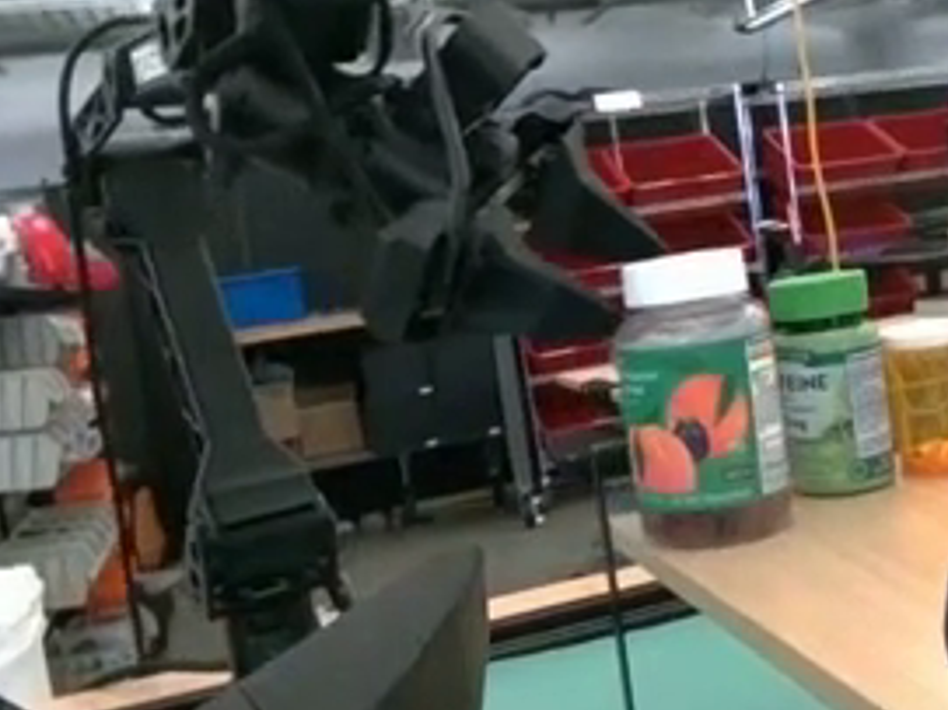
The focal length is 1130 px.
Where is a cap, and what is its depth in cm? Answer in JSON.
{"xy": [690, 278], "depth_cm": 46.3}
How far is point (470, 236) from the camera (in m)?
0.461
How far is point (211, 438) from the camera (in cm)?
68.8
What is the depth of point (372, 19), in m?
0.483
